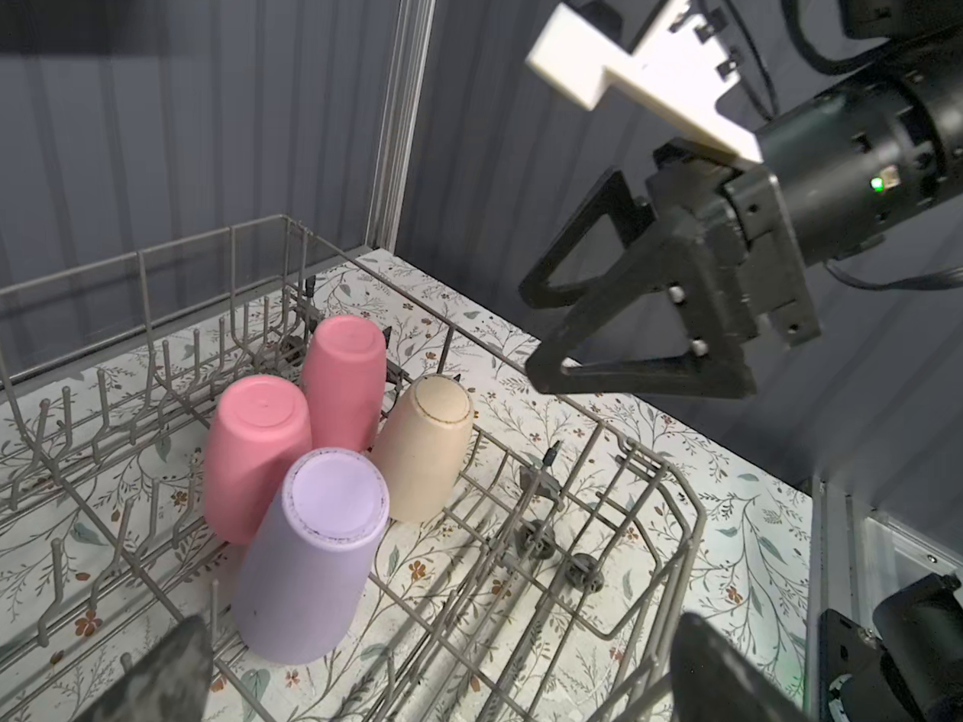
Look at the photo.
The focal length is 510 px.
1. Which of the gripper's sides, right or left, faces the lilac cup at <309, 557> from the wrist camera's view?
Left.
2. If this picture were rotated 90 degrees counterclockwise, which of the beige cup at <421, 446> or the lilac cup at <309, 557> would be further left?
The beige cup.
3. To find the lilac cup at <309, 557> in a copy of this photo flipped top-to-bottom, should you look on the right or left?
Left.
